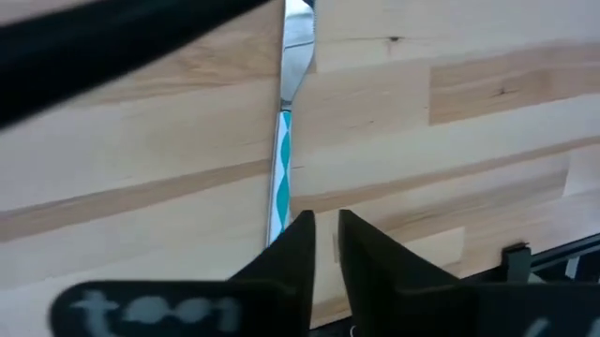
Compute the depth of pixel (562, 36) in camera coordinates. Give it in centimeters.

About 21.1 cm

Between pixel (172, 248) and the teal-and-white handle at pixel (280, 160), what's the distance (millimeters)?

About 81 mm

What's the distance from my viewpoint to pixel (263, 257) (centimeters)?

About 6.9 cm

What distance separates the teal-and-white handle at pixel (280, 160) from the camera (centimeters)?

About 17.6 cm

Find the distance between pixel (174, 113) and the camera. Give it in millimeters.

About 154 mm

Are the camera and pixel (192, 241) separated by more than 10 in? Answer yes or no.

No

